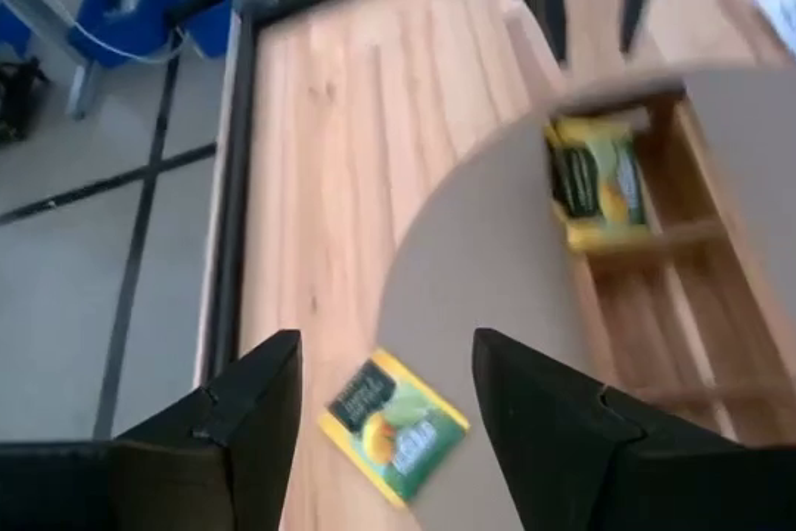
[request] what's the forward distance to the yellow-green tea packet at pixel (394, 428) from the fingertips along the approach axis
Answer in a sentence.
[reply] In the gripper's forward direction, the gap from the tips to the yellow-green tea packet at pixel (394, 428) measures 14.6 cm.
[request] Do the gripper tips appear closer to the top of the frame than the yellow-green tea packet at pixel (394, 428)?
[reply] Yes.
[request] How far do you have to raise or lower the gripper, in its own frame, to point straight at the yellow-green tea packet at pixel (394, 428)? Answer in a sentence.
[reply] Viewed through the wrist-mounted camera, the yellow-green tea packet at pixel (394, 428) is displaced vertically from the gripper's boresight by 13.6 cm down.
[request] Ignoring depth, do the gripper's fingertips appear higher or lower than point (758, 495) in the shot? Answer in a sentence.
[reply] The gripper's fingertips are higher in the shot.
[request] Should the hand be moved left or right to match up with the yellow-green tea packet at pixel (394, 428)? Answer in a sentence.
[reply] In this image, the yellow-green tea packet at pixel (394, 428) sits on the gripper's right.
